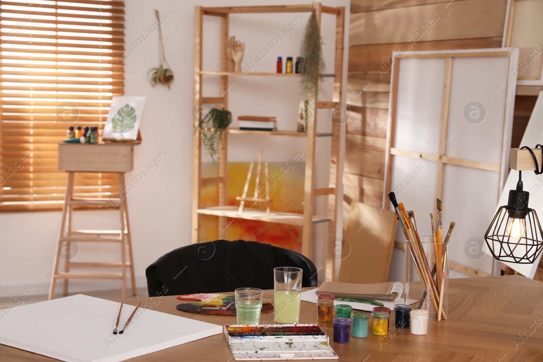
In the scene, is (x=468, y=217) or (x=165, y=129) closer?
(x=468, y=217)

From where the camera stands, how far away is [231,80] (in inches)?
151

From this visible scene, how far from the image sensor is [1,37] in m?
3.45

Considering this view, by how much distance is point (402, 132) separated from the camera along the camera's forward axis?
315 cm

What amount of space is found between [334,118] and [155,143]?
132 centimetres

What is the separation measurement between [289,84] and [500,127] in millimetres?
1786

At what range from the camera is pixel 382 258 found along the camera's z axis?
3184 mm

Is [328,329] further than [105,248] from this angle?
No

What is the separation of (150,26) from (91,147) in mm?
1023

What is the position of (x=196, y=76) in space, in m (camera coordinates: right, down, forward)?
(-0.52, -0.73, 3.60)

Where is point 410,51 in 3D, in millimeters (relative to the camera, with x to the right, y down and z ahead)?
(827, -773, 3084)

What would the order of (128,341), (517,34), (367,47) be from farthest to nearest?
(367,47), (517,34), (128,341)

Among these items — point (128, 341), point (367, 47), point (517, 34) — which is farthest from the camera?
point (367, 47)

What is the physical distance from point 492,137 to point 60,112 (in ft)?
9.08

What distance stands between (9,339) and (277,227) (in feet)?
9.34

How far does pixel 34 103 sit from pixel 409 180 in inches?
99.9

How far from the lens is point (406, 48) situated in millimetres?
3133

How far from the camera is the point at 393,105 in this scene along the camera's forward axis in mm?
3176

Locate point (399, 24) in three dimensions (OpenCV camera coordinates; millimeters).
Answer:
(789, -963, 3176)

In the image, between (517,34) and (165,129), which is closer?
(517,34)

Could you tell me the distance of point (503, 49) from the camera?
7.90 feet

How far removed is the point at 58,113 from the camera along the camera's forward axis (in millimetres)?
3584

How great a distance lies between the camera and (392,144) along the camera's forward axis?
10.6 ft
